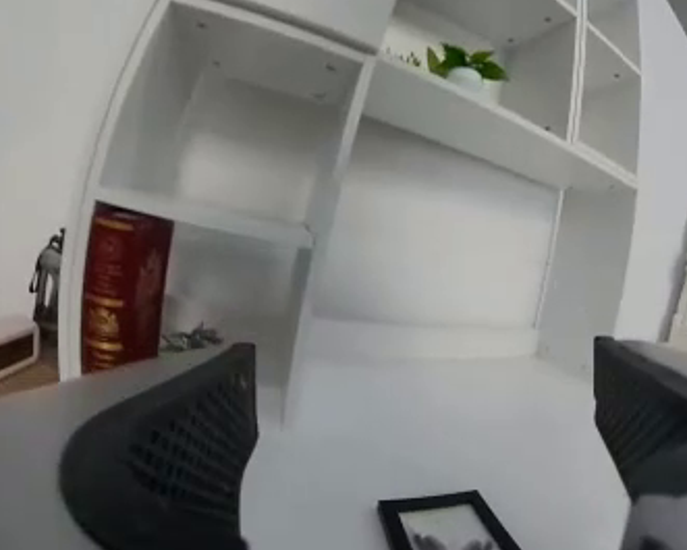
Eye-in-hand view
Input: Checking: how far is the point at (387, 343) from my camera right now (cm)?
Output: 68.5 cm
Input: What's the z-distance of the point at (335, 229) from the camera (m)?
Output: 0.662 m
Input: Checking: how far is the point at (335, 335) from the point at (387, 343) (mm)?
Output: 116 mm
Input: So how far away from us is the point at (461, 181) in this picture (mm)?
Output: 688 mm
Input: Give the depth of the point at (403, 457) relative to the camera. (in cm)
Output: 39.1 cm
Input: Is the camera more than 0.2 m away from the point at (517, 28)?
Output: Yes
